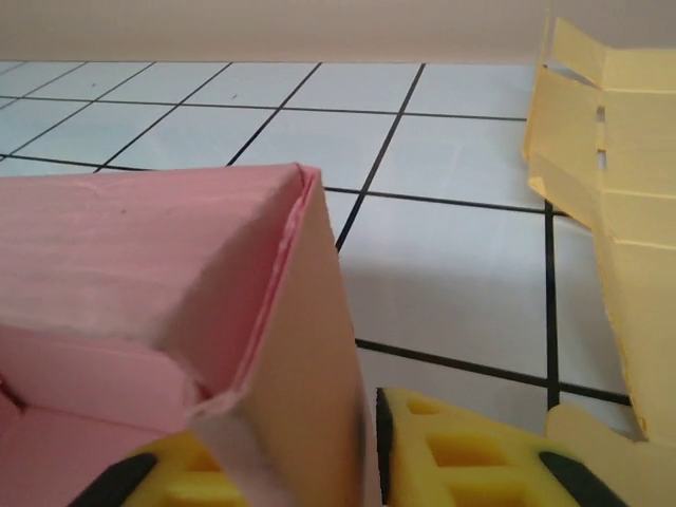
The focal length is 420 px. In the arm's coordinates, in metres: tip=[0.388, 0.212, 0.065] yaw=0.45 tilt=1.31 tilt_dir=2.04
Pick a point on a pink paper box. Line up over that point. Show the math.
Pink paper box: pixel (172, 300)
Where the gripper would land: (347, 411)
Error right in the picture ≈ -0.011 m
Error up in the picture ≈ -0.020 m (measured parallel to the ground, though from here the point appears above the landing spot)
Picture right, in the arm's axes = (cos(yaw), sin(yaw)) = (cos(0.45), sin(0.45)) = (0.900, 0.435)
Picture up, in the arm's axes = (-sin(yaw), cos(yaw)) = (-0.435, 0.900)
Move = error right × picture right + error up × picture up = -0.011 × (0.900, 0.435) + (-0.020) × (-0.435, 0.900) = (-0.001, -0.023) m
Target = tip + move = (0.388, 0.212) + (-0.001, -0.023) = (0.387, 0.189) m
Distance to move = √((-0.001)² + (-0.023)²) = 0.023 m
Already lined up (within 0.02 m)? 0.023 ≥ 0.02, so no
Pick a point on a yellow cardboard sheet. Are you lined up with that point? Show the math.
Yellow cardboard sheet: pixel (599, 143)
Where the gripper would land: (347, 411)
Error right in the picture ≈ 0.149 m
Error up in the picture ≈ 0.179 m
Picture right, in the arm's axes = (cos(yaw), sin(yaw)) = (cos(0.45), sin(0.45)) = (0.900, 0.435)
Picture up, in the arm's axes = (-sin(yaw), cos(yaw)) = (-0.435, 0.900)
Move = error right × picture right + error up × picture up = 0.149 × (0.900, 0.435) + 0.179 × (-0.435, 0.900) = (0.056, 0.226) m
Target = tip + move = (0.388, 0.212) + (0.056, 0.226) = (0.444, 0.438) m
Distance to move = √(0.056² + 0.226²) = 0.233 m
Lined up (within 0.02 m)? 0.233 ≥ 0.02, so no
